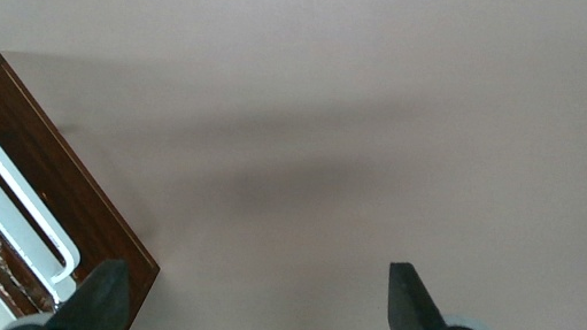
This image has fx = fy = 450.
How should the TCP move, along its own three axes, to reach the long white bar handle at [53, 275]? Left: 8.4 inches, then down: 6.1 inches, then forward: 9.5 inches
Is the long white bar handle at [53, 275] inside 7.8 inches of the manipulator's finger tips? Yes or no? No
